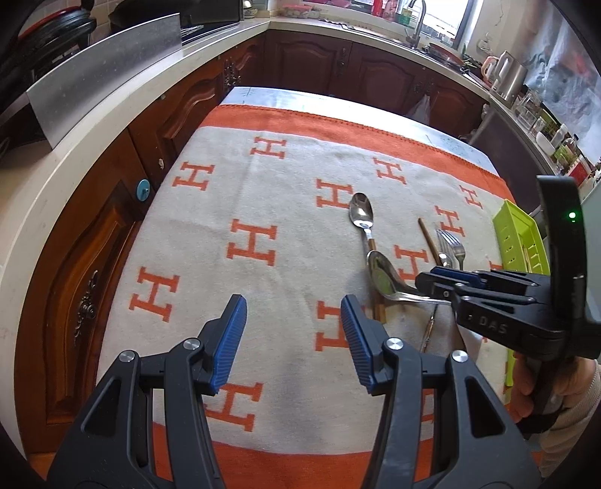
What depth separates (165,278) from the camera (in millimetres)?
189

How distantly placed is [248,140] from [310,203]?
0.138 m

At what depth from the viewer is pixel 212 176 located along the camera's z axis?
259 mm

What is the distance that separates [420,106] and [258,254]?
1055 mm

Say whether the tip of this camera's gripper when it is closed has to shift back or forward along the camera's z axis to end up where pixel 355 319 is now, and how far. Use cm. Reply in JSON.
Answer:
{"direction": "back", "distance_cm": 3.7}

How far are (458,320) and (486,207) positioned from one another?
13.08 inches

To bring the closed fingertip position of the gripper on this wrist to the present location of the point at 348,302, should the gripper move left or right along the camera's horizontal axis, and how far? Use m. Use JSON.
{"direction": "right", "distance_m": 0.026}

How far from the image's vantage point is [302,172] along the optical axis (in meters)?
0.277

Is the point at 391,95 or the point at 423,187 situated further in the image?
the point at 391,95

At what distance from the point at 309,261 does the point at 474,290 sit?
0.146m

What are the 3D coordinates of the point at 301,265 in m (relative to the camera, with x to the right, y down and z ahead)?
(0.006, 0.027, 0.213)

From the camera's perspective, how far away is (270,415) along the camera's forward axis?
0.461 feet

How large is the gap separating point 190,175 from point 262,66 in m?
0.838

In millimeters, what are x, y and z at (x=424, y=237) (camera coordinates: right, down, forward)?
(158, 2, 248)

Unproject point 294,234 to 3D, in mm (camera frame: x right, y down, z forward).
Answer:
(0, -1, 229)

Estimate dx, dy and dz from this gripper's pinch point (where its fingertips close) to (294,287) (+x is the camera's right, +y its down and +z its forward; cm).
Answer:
(0.1, 1.1, 7.0)

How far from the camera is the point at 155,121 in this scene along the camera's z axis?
29.7 cm

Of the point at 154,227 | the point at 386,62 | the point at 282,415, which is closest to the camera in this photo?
the point at 282,415

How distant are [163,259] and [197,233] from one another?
4.4 cm

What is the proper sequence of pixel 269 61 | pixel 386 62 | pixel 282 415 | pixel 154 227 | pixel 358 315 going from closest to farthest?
pixel 358 315
pixel 282 415
pixel 154 227
pixel 386 62
pixel 269 61

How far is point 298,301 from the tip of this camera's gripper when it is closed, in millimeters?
68

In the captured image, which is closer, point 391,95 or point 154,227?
point 154,227

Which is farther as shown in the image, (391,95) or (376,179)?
(391,95)

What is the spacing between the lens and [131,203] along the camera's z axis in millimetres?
296

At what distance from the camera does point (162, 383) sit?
0.203 ft

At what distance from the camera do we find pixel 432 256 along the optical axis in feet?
0.774

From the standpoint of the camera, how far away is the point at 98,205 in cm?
22.2
